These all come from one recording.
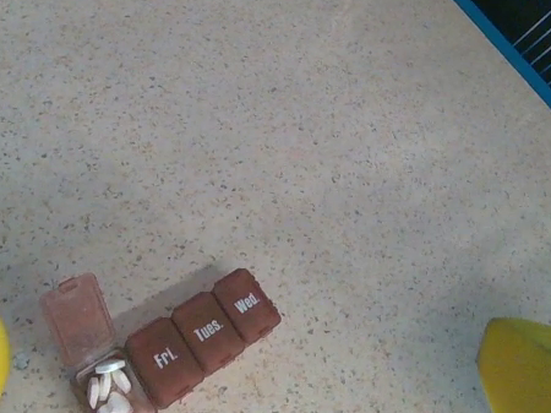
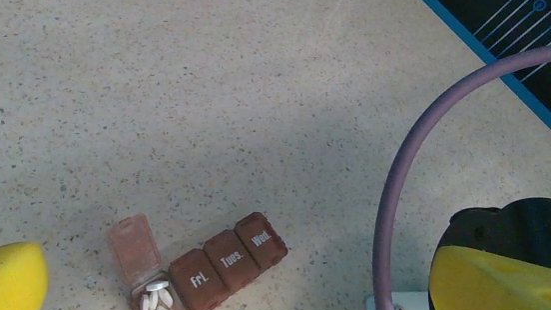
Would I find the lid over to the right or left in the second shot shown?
left
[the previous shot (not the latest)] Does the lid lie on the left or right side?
left
